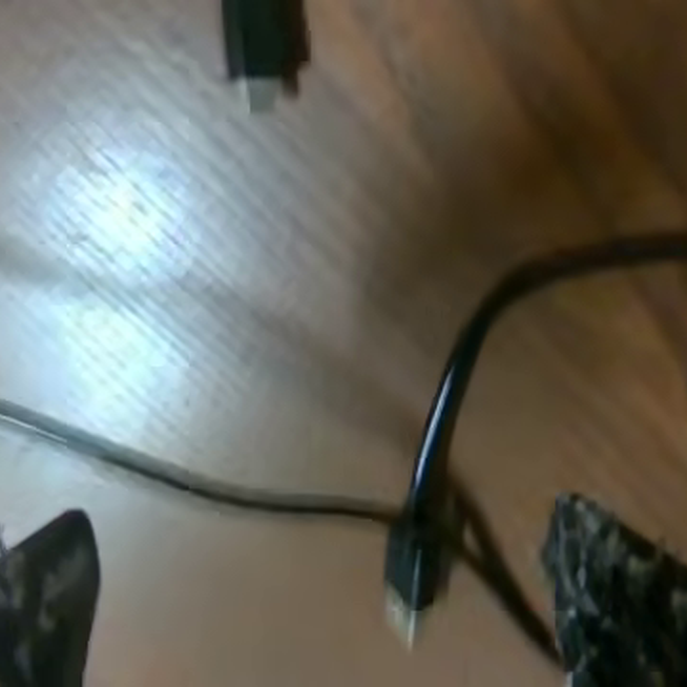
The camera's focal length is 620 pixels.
up or down in the cam view to aim at the small plug @ <254, 48>
Format: JSON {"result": "up"}
What's the camera depth reading for the small plug @ <254, 48>? [meters] Roughly is fine. Format: JSON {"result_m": 0.12}
Which side of the fingers is the small plug @ <254, 48> on, and how far over? [meters] Roughly is fine. Format: JSON Use signs: + is right. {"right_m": -0.01}
